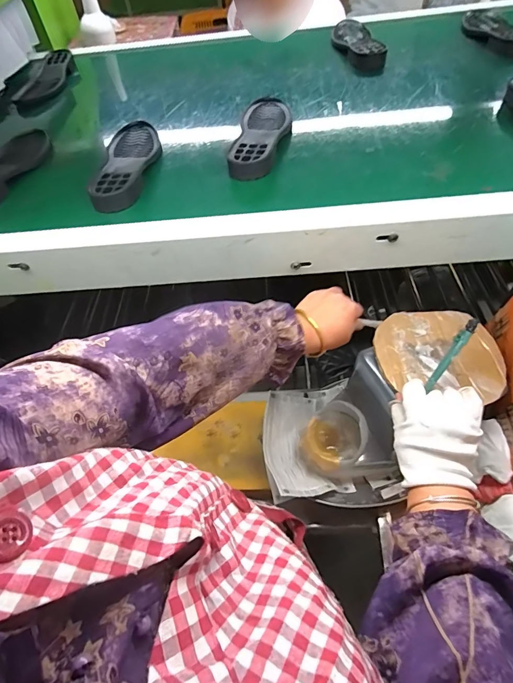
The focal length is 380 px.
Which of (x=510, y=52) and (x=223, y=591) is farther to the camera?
(x=510, y=52)

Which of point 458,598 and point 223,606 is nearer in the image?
point 223,606

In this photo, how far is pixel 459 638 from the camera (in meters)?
0.243

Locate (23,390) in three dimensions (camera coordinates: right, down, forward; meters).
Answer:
(-0.155, 0.033, 0.256)

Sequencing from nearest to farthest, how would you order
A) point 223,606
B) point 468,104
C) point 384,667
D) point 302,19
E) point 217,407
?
point 223,606
point 384,667
point 217,407
point 468,104
point 302,19

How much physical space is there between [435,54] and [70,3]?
105.9 cm

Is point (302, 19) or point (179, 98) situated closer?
point (179, 98)

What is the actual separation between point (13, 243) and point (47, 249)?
1.96 inches

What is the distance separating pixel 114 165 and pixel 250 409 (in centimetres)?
45.3

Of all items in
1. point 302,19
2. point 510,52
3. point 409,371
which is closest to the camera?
point 409,371

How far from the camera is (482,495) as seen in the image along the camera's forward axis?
1.593ft

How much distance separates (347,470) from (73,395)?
0.422 metres

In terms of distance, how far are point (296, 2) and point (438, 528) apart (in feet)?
4.750

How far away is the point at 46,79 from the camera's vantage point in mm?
883

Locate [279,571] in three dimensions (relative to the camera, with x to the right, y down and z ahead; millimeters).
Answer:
(16, 160, 266)

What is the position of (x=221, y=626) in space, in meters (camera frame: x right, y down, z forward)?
(-0.020, 0.166, 0.224)

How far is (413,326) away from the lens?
20.42 inches

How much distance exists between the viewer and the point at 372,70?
30.02 inches

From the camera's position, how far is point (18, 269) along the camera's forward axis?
0.533 m

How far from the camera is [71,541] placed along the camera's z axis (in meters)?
0.200

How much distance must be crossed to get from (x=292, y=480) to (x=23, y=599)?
1.383ft

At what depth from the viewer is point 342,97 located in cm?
70.8

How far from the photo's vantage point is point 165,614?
8.16 inches
